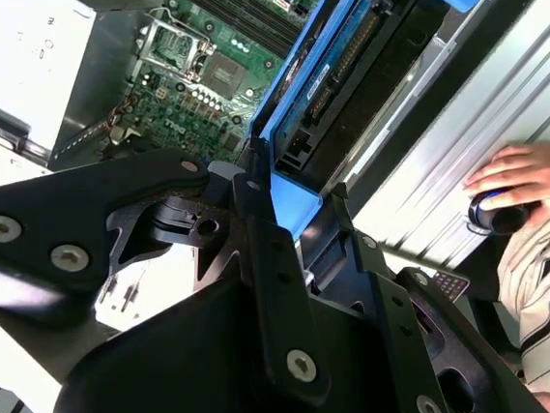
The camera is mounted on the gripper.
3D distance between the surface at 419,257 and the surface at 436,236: 41 millimeters
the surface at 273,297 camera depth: 75 millimeters
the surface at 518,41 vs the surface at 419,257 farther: The surface at 419,257
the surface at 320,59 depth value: 143 millimeters
